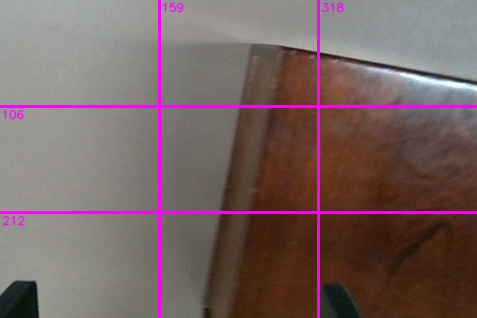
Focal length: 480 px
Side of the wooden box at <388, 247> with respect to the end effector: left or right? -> right
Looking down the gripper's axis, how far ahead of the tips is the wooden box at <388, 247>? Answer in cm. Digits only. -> 21.8
